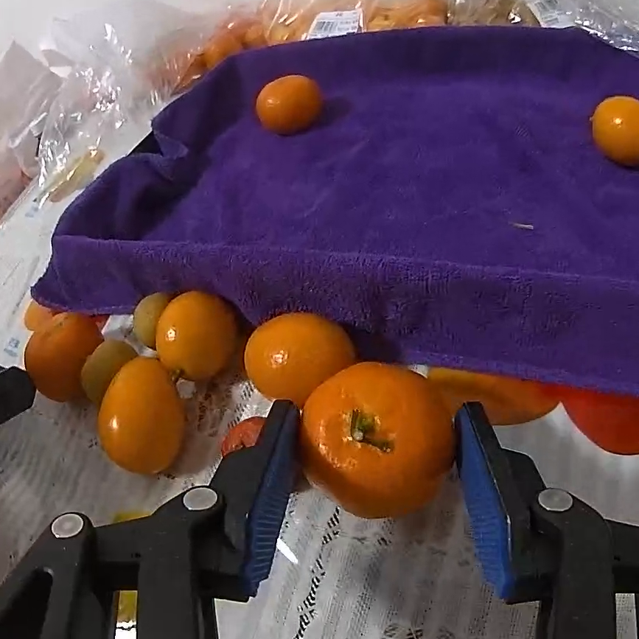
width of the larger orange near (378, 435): 3.7 cm
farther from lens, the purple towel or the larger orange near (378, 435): the purple towel
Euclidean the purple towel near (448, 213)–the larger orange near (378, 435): 11.3 cm
